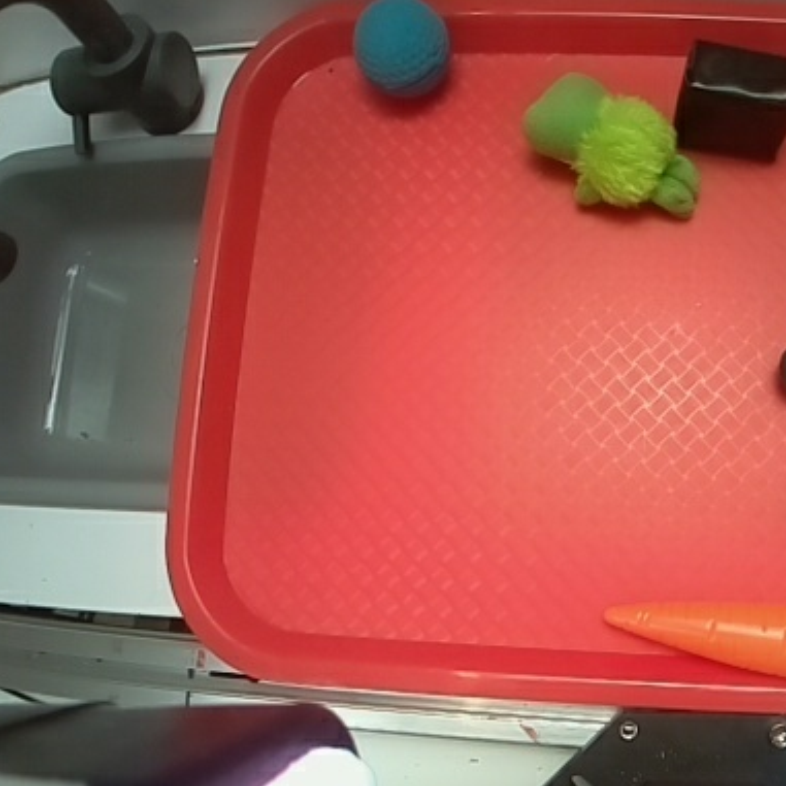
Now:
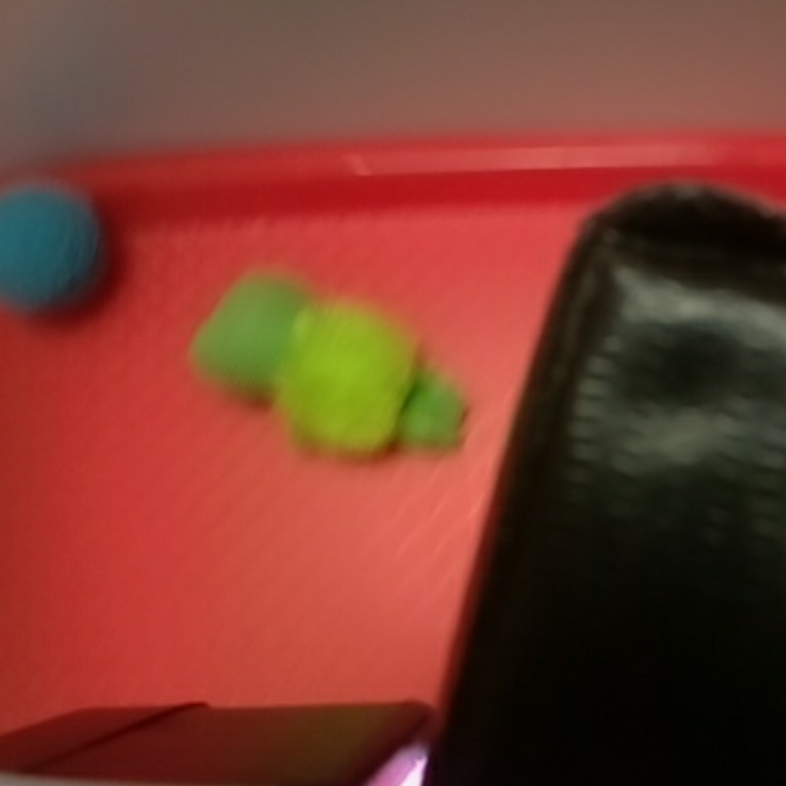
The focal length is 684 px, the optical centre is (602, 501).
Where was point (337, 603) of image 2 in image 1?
[598, 316]
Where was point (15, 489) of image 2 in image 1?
[361, 227]
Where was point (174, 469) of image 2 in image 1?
[484, 217]
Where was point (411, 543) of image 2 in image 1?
[655, 278]
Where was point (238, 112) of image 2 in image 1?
out of view
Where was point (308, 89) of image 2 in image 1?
out of view
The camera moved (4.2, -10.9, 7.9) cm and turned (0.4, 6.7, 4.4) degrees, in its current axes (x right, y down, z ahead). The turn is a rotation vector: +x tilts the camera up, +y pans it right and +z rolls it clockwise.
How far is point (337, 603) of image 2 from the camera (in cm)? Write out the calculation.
Match in image 1: (598, 316)
Lens distortion: small
Corrected for the turn = (598, 316) rotated by (-0.4, -6.7, -4.4) degrees = (504, 323)
Shift in y = 323 − 603 = -280 px
Pixels from centre = 323 − 501 = -178 px
Depth = (focal length × move down − pixels from centre × move ahead) ÷ shift = (684 × (-10.9) − (-178) × 7.9) ÷ (-280) = (-7455.6 − (-1406.2)) ÷ (-280) = -6049.4 ÷ (-280) = 21.6 cm
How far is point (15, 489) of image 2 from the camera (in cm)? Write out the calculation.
Match in image 1: (361, 227)
Lens distortion: too large to triangulate
Estimated depth ≈ 21.1 cm
